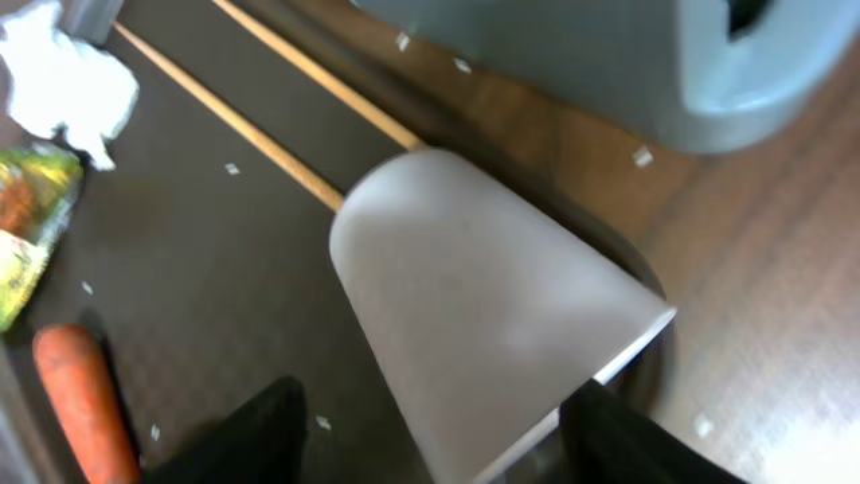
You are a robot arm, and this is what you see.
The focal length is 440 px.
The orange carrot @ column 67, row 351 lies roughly 26 cm from the fingertips.
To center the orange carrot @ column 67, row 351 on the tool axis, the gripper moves 21 cm to the left and 9 cm down.
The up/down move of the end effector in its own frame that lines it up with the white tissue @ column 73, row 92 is 4 cm up.
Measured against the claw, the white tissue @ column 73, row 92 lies left.
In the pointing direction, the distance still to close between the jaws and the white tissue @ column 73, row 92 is 23 cm.
